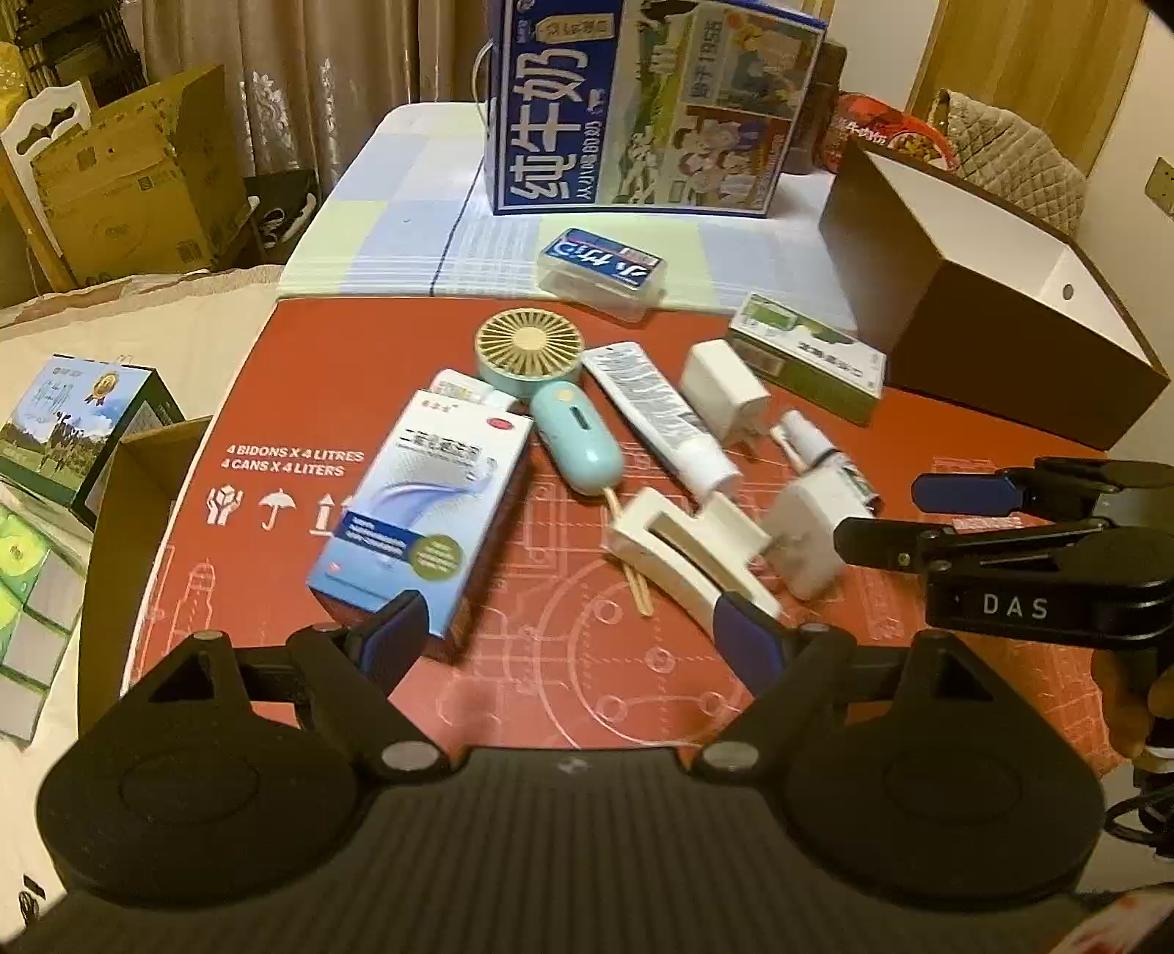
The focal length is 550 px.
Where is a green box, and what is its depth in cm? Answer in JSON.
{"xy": [792, 349], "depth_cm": 34.0}
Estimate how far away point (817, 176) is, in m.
0.598
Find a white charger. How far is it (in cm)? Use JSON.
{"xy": [719, 385], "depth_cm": 30.2}
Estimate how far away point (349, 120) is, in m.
1.291
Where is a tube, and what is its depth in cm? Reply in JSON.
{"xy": [629, 379], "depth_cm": 34.0}
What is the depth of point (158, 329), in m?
0.721
